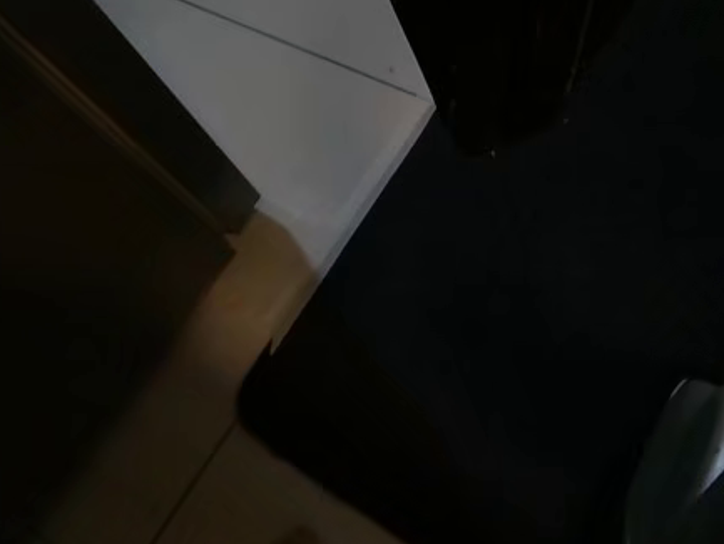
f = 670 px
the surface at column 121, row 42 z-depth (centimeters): 50
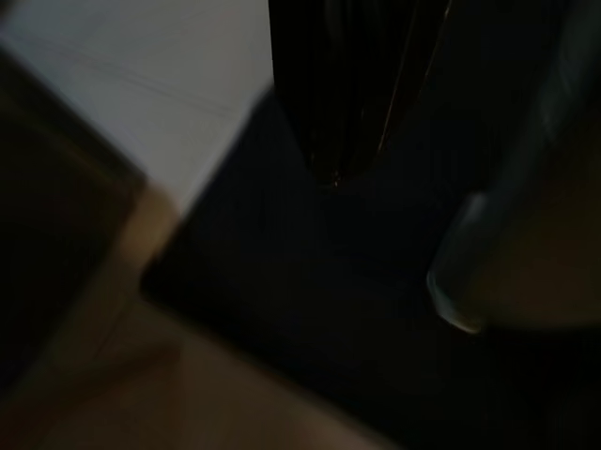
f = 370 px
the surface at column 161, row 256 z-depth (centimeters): 70
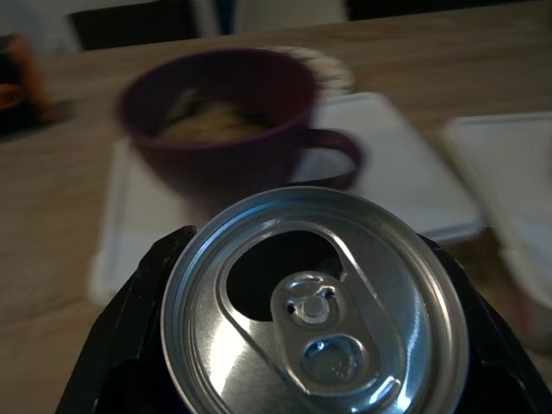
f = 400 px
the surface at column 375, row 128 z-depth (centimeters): 28
